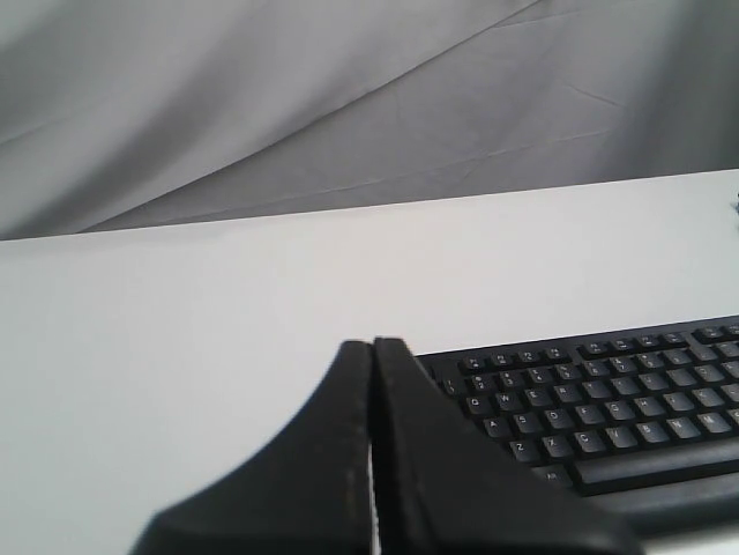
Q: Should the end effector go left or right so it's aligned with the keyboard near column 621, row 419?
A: right
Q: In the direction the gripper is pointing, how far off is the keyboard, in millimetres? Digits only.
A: 178
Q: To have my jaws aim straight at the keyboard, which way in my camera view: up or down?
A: down
